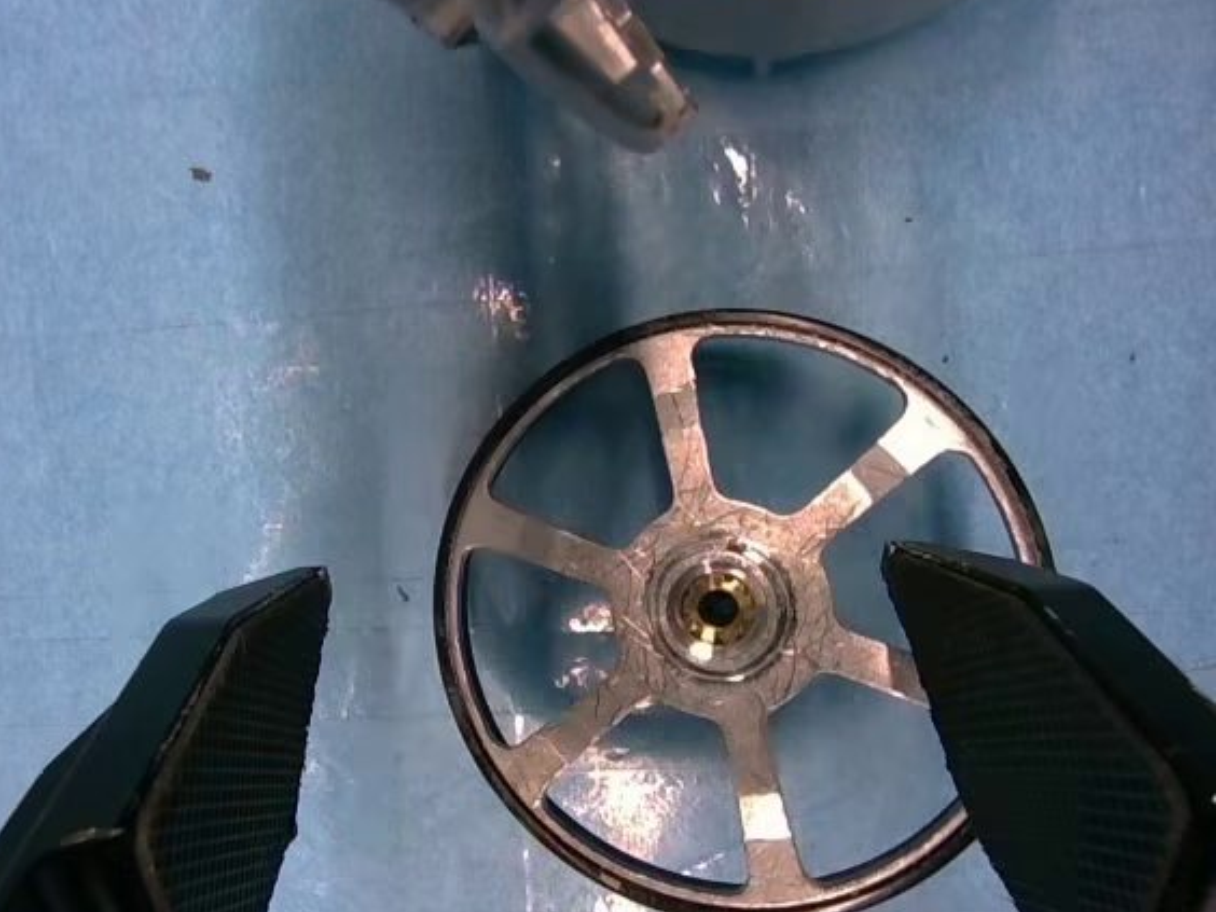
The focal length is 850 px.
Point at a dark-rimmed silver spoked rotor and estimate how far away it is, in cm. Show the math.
Position in the image: (725, 624)
Edges: (644, 902), (812, 322)
Size in the image = sqrt((812 - 644)^2 + (902 - 322)^2) = 604 px
Actual size ≈ 8.0 cm
Distance from the camera = focal length * actual size / size in the image = 850 * 8.0 / 604 = 11.3 cm
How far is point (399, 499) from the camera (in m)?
0.14
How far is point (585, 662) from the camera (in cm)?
14.0
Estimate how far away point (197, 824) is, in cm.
6.9
